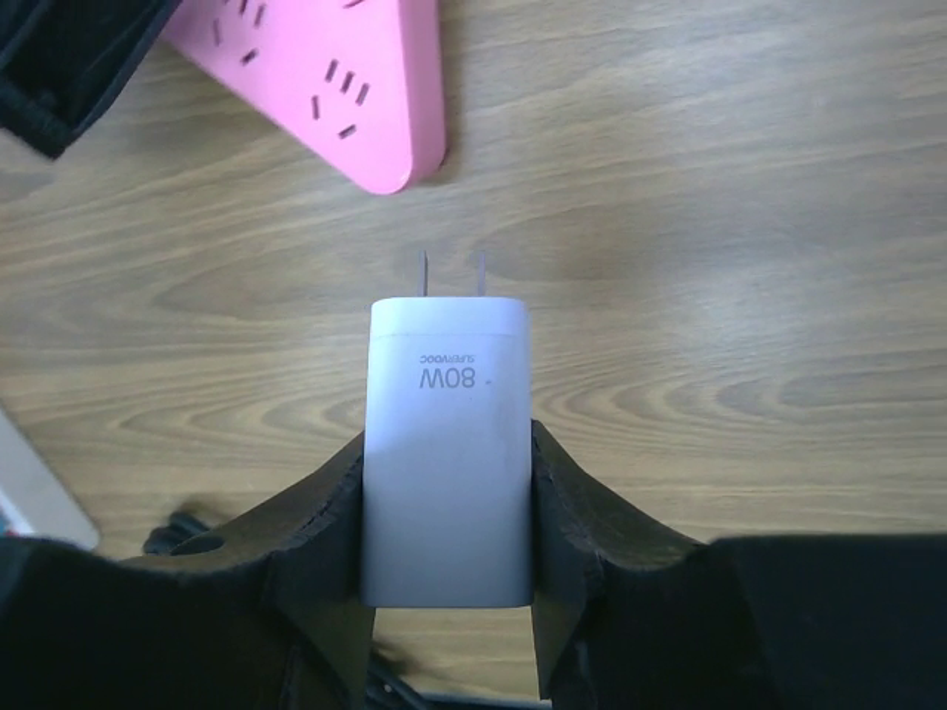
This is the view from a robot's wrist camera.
what length is the adapter @ (x=449, y=407)
(A) 11.4 centimetres
(B) 5.4 centimetres
Answer: (B) 5.4 centimetres
How wide does the adapter @ (x=449, y=407) measure?
(A) 1.8 centimetres
(B) 5.0 centimetres
(C) 8.5 centimetres
(D) 3.0 centimetres
Answer: (D) 3.0 centimetres
What is the Euclidean distance between the pink power strip @ (x=344, y=73) and the adapter @ (x=449, y=407)?
(A) 13.8 centimetres
(B) 24.6 centimetres
Answer: (A) 13.8 centimetres
How far is the adapter @ (x=449, y=407) from where the picture was taken?
(A) 6.4 centimetres
(B) 17.1 centimetres
(C) 10.4 centimetres
Answer: (C) 10.4 centimetres
Let me know the depth of the pink power strip.
(A) 40.6 centimetres
(B) 19.0 centimetres
(C) 87.1 centimetres
Answer: (B) 19.0 centimetres
